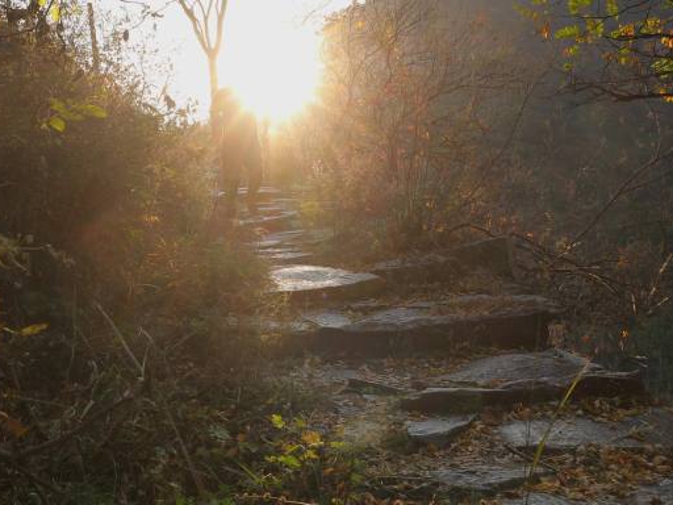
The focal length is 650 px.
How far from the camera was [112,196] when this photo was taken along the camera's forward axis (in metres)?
4.72

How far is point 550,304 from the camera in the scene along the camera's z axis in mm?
6392

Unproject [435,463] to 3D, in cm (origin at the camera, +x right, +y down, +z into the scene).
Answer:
(59, 127, 390)

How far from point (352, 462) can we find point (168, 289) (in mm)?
2573

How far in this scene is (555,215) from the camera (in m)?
24.6

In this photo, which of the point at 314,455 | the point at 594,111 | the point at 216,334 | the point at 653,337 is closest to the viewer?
the point at 314,455

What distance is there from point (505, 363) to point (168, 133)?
3598 mm

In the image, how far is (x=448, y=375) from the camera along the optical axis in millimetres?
5367

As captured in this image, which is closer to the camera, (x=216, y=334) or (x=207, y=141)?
(x=216, y=334)

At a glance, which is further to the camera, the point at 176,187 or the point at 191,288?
the point at 176,187

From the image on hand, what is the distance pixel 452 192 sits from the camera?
8830 mm

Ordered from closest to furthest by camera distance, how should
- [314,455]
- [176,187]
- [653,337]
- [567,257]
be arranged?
[314,455] → [176,187] → [567,257] → [653,337]

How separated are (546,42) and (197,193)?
108 ft

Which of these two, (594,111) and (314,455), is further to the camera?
(594,111)

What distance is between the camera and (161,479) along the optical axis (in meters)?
3.13

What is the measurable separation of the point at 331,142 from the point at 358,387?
27.8ft

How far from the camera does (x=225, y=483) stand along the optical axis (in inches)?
133

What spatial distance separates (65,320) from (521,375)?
136 inches

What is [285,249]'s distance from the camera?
9.34 metres

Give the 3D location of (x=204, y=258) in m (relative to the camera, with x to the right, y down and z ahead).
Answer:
(-1.22, 0.05, 5.92)

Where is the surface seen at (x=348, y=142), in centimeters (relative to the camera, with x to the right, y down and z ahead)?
(22, -194, 1141)

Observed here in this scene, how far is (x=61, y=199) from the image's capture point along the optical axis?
440cm

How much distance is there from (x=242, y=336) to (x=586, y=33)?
3821mm
